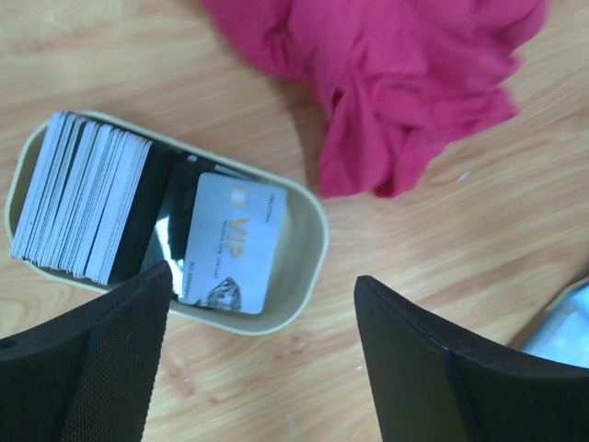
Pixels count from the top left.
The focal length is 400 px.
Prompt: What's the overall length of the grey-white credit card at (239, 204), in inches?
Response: It measures roughly 3.4 in.

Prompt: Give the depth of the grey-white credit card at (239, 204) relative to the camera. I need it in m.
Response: Its depth is about 0.256 m.

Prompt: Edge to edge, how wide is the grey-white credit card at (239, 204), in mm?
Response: About 57 mm.

